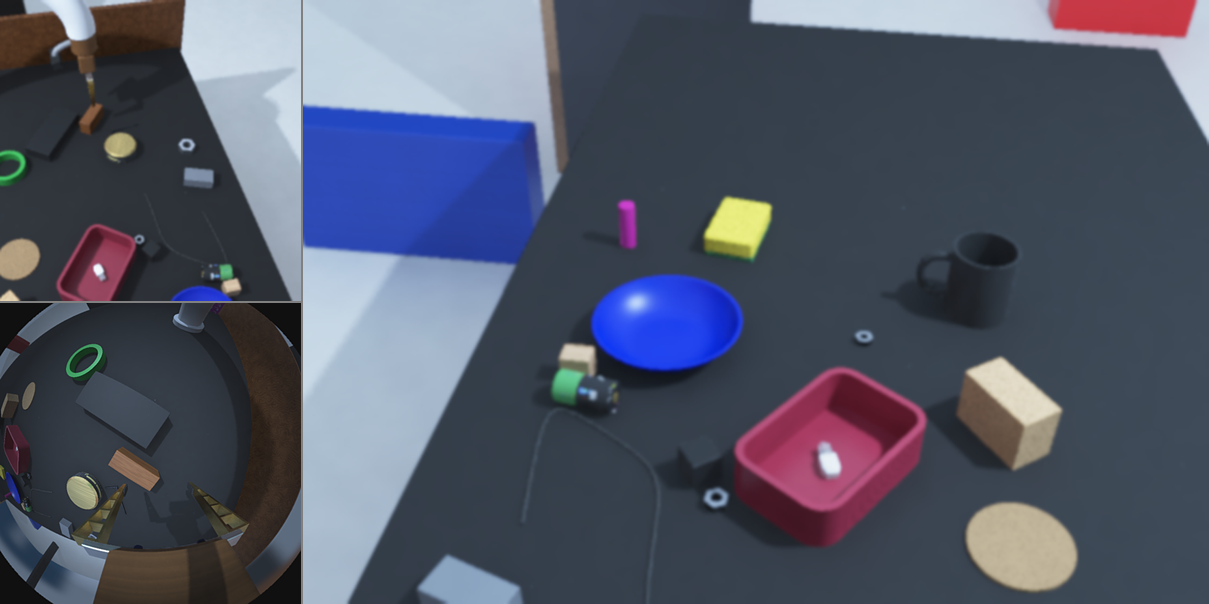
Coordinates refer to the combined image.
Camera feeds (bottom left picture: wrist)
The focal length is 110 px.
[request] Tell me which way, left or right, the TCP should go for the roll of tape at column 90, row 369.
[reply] left
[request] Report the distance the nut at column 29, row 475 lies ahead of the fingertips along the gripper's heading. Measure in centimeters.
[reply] 6.0
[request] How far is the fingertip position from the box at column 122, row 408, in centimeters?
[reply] 13.5
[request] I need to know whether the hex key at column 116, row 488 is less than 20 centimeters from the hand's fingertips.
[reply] yes
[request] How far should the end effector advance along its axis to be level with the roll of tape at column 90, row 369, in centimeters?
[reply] 4.8
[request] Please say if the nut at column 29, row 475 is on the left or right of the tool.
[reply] left
